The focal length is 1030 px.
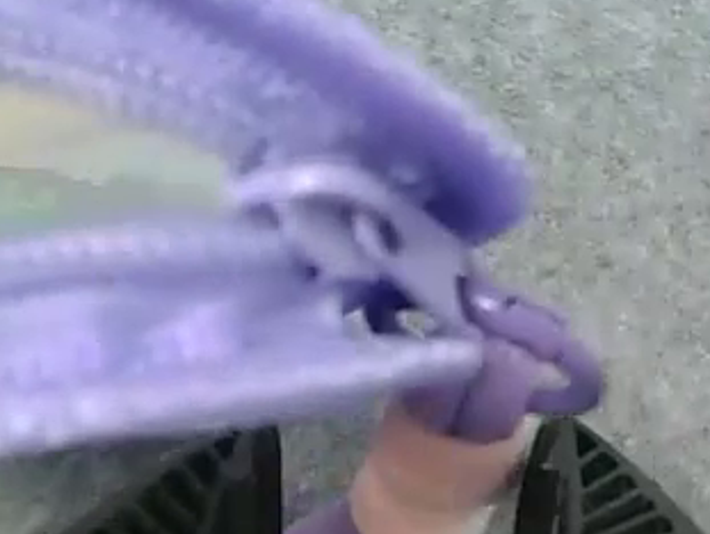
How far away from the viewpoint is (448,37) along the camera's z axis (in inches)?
12.24

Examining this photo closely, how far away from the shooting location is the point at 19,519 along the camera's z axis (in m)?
0.232

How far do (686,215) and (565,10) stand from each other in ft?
0.253

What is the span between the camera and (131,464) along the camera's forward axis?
0.241 meters

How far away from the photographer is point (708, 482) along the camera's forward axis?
259 mm

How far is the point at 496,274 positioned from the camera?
27.7 cm

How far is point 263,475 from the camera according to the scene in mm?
125

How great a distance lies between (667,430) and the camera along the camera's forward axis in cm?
26.4

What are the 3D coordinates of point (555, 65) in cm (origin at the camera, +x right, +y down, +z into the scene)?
(6.1, -6.1, 31.2)

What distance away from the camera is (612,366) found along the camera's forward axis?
0.270 meters

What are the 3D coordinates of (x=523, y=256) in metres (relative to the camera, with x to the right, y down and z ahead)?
(0.046, -0.003, 0.281)

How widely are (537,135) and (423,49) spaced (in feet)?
0.142

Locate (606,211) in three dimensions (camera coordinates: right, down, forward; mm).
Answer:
(71, -16, 291)

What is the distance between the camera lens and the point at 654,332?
276 millimetres
